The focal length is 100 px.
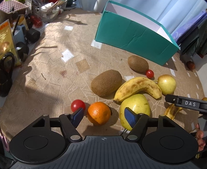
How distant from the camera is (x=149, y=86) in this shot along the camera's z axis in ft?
0.745

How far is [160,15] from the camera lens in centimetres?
46.8

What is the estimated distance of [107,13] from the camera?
20.6 centimetres

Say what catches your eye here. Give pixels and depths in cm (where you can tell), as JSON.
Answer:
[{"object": "yellow pear", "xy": [134, 110]}, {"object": "cherry tomato", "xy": [77, 106]}, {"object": "glass bowl", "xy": [49, 11]}, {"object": "orange", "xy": [98, 113], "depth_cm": 15.7}]

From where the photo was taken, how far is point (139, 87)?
21.5 cm

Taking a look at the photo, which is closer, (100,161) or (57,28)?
(100,161)

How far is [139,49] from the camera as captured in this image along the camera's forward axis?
295 millimetres

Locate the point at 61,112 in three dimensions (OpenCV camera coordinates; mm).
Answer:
(-81, 52, 174)

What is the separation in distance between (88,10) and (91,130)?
0.568 meters

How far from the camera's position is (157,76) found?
0.991 feet

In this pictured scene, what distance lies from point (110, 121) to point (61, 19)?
429mm

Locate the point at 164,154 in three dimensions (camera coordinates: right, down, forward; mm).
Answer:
(36, 41, 38)

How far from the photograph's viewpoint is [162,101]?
25.4 cm

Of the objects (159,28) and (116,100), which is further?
(159,28)

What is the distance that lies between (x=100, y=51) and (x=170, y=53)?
255 millimetres

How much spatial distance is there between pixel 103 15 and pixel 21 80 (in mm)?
271

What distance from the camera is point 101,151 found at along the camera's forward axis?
4.8 cm
